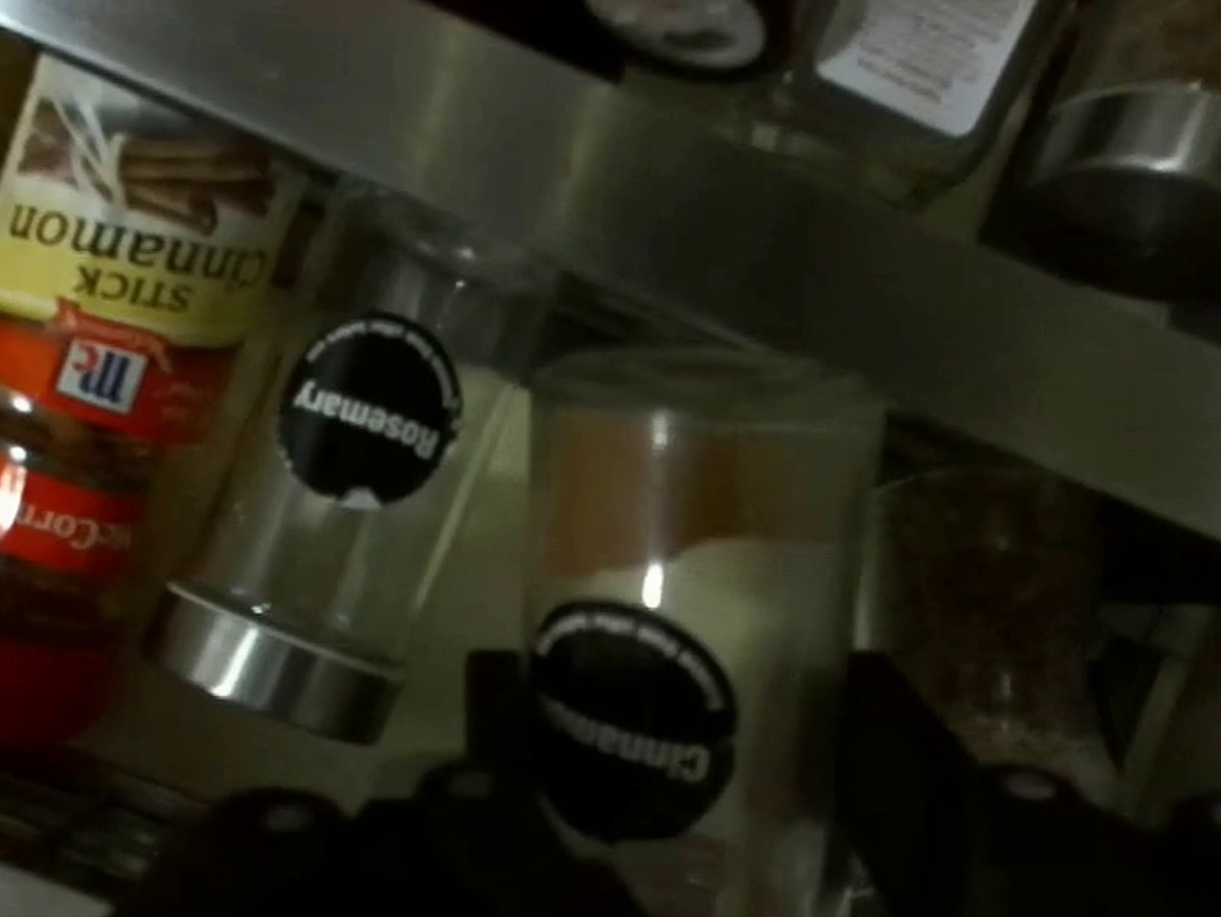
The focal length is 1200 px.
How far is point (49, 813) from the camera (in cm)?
21.2
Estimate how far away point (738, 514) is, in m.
0.138
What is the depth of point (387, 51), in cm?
15.8
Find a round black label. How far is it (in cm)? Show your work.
Pixel: (372, 398)
Edge pixels: (322, 495), (419, 326)
Size in pixels = √((419 − 322)² + (495 − 326)²) = 195 px
Real size ≈ 3.1 cm
Depth = focal length × real size ÷ size in pixels = 1200 × 3.1 ÷ 195 = 19.1 cm
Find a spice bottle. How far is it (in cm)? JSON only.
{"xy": [110, 313], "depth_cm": 18.1}
